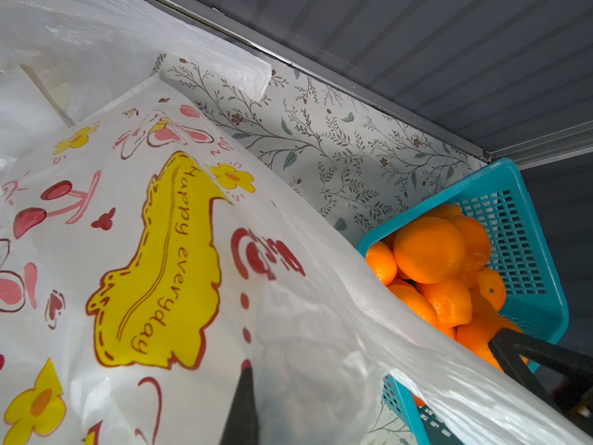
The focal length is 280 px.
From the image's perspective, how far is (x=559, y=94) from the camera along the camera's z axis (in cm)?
50.5

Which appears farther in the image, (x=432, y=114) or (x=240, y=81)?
(x=432, y=114)

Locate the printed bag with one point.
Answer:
(157, 254)

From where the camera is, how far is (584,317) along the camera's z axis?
0.53 metres

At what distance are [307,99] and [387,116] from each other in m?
0.16

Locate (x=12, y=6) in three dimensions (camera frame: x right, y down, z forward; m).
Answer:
(-0.279, -0.200, 0.236)

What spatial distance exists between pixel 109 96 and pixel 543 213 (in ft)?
2.47

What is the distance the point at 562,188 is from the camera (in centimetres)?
60.1

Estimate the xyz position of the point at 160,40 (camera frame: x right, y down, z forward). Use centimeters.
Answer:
(-16.4, -20.4, 31.4)

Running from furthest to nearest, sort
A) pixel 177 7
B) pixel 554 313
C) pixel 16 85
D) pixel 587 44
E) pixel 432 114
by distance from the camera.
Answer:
1. pixel 432 114
2. pixel 554 313
3. pixel 587 44
4. pixel 177 7
5. pixel 16 85

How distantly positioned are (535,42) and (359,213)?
11.81 inches

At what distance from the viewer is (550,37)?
412 millimetres

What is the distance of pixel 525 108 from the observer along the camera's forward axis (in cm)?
54.1

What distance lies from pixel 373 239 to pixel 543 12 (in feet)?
1.08

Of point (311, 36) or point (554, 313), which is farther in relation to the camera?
point (554, 313)

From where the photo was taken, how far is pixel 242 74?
0.36 metres

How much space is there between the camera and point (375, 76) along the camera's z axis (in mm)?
495

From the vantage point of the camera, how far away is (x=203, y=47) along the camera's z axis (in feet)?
1.09
